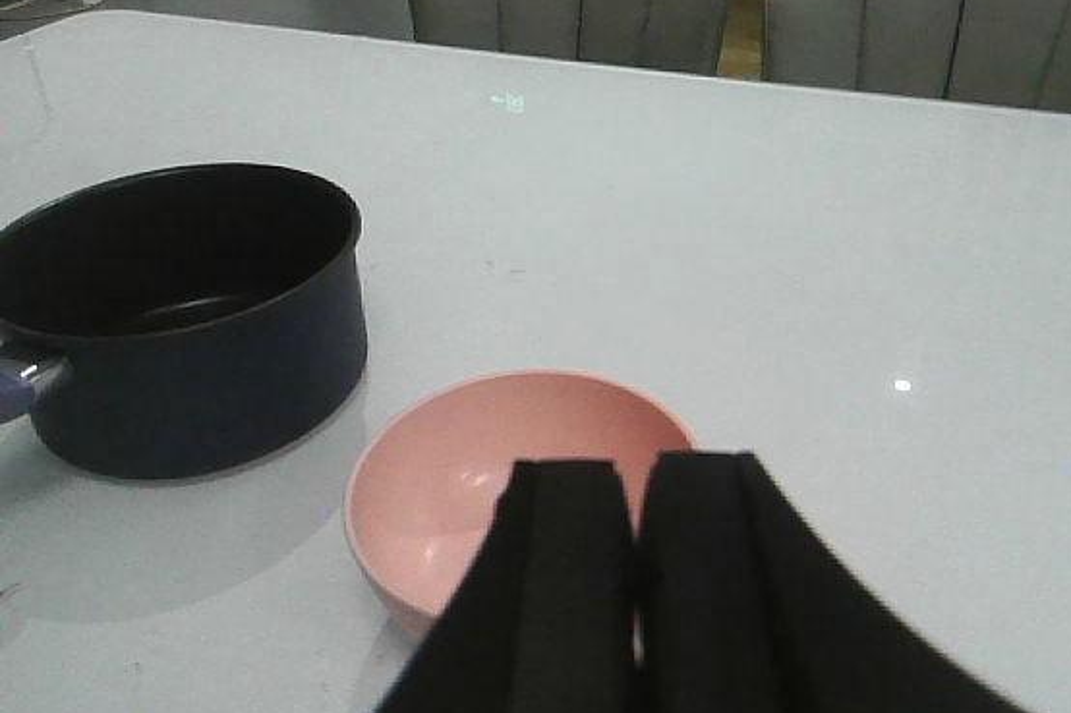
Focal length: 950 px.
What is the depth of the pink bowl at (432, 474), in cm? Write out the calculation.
Actual span ≈ 13.3 cm
Edges: (354, 551), (646, 399)
Span in pixels = √((646 − 354)² + (551 − 399)²) = 329 px
Distance from the camera = focal length × actual span ÷ span in pixels = 950 × 13.3 ÷ 329 = 38.4 cm
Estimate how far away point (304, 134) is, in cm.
78.5
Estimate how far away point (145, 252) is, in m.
0.523
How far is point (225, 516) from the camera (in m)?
0.417
